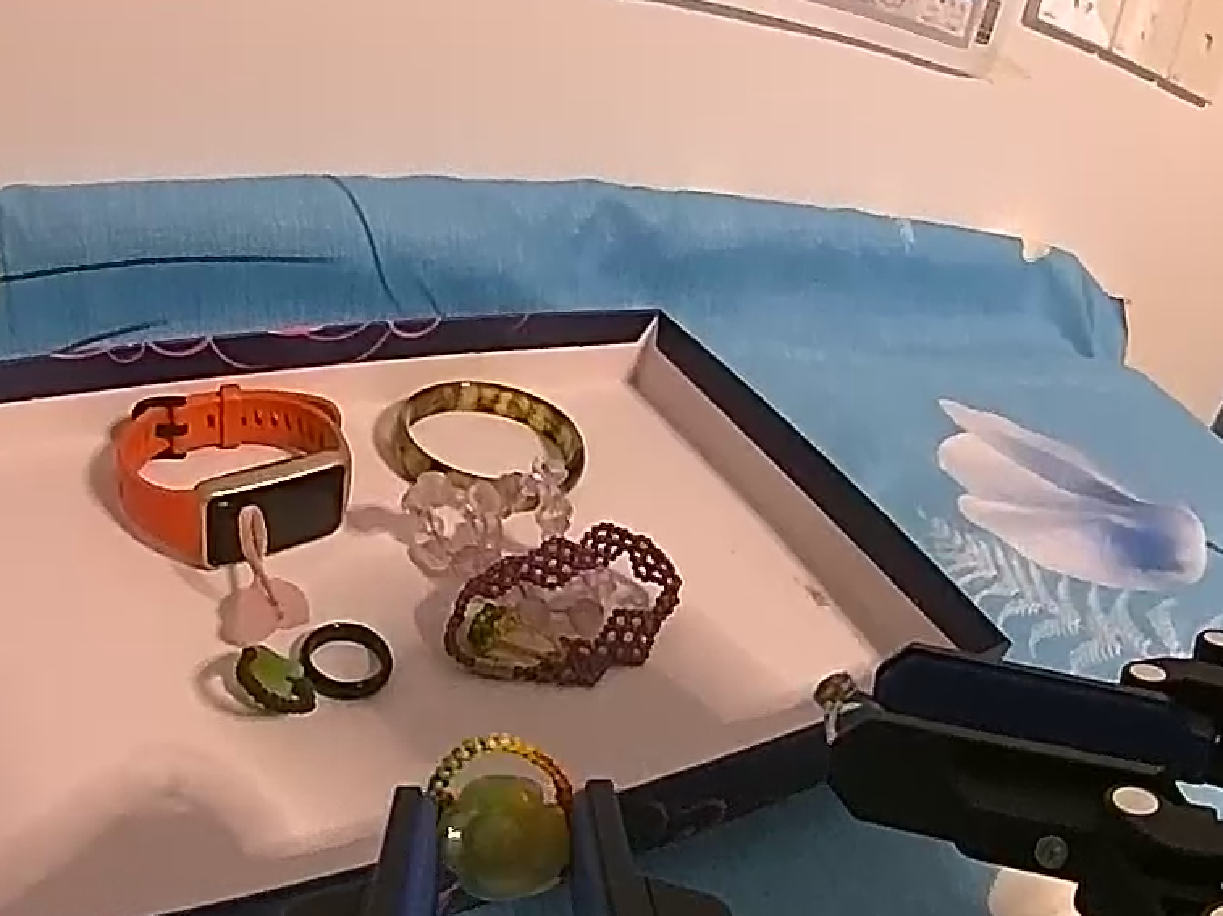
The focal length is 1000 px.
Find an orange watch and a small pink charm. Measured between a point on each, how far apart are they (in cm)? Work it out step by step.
Orange watch: at (304, 493), depth ~ 25.8 cm
Small pink charm: at (259, 609), depth ~ 23.8 cm
Offset across the image ~ 3.1 cm
Depth offset = 25.8 - 23.8 = 2.0 cm
Distance = sqrt(offset across the image**2 + depth offset**2) = sqrt(3.1**2 + 2.0**2) = 3.7 cm
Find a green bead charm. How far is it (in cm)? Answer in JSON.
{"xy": [501, 829], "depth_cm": 12.3}
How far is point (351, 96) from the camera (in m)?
0.363
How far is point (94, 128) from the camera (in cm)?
32.8
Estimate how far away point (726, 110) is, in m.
0.430
